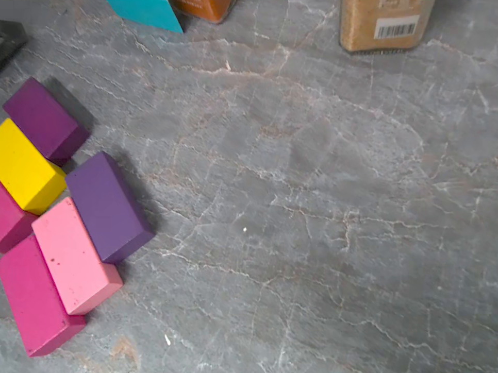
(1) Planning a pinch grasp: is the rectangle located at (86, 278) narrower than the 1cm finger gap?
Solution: No.
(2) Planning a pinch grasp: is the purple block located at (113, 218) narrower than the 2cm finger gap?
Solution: No.
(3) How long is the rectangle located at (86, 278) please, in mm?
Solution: Around 64mm, longest side.
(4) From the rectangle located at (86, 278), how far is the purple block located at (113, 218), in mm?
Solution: Close to 35mm.
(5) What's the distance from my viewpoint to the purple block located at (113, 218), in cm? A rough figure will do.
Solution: Close to 20cm.
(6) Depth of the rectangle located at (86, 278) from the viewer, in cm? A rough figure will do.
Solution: Depth: 20cm.
